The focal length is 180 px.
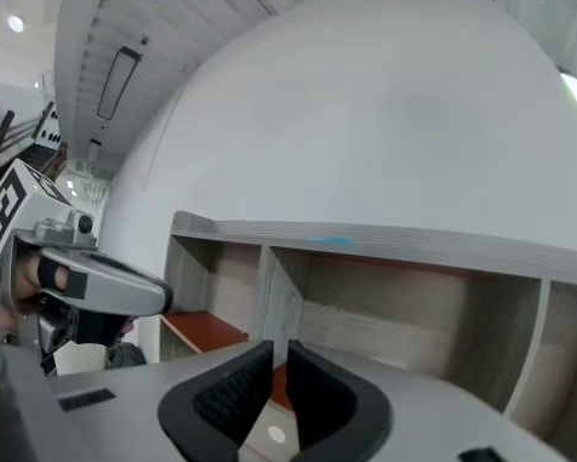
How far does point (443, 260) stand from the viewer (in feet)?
0.46

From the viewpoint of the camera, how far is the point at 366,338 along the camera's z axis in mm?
265

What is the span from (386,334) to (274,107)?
2.135 ft

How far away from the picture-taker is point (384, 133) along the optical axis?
33.0 cm

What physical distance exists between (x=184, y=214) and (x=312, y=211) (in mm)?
324

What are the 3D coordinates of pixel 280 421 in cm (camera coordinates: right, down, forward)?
(-1.7, 42.7, 28.6)

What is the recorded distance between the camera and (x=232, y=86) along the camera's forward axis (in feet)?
2.43

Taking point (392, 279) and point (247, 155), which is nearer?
point (392, 279)

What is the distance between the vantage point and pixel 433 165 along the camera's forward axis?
0.27 metres

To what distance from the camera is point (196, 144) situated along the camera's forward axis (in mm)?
757

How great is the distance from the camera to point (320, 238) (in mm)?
343

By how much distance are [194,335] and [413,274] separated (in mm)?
432

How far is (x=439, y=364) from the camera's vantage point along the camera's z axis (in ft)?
0.64

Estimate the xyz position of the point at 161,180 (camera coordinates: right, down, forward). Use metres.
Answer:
(-0.721, -0.308, 0.923)

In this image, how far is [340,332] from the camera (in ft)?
0.95

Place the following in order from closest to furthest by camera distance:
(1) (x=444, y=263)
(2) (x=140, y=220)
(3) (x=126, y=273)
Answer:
(3) (x=126, y=273) → (1) (x=444, y=263) → (2) (x=140, y=220)

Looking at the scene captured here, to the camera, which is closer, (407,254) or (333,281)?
(407,254)

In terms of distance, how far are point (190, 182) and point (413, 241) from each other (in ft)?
2.52

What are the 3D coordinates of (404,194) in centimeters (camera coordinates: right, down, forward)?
(20.1, -6.7, 29.0)

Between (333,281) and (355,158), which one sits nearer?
(333,281)

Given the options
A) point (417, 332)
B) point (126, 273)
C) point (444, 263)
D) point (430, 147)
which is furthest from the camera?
point (430, 147)

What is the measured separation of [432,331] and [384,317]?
81 millimetres

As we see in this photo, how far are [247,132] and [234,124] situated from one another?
11.5cm
